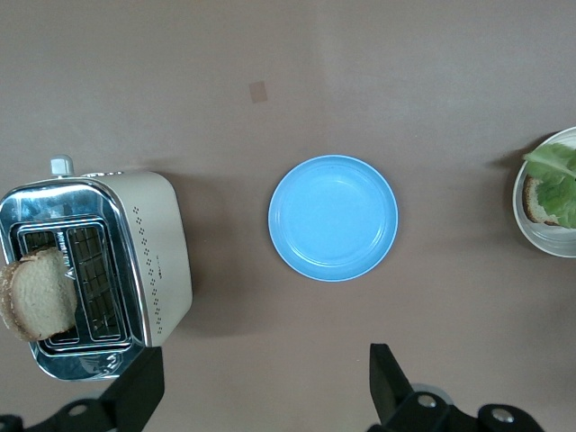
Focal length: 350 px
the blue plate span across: 0.197m
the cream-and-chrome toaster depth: 0.388m
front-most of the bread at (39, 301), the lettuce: the bread
